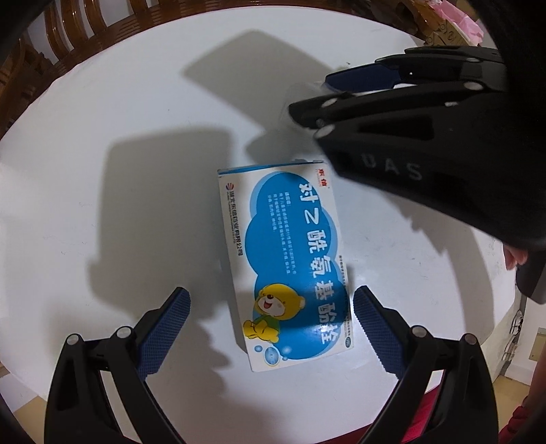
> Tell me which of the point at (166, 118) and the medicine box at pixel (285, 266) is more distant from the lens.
the point at (166, 118)
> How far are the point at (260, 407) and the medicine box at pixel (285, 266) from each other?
120 mm
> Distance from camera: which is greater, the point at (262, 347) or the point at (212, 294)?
the point at (212, 294)
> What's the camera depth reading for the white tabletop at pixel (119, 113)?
123 mm
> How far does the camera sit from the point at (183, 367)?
116 mm
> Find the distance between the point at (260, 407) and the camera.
118 mm
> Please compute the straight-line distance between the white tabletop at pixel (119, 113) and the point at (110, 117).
10 mm
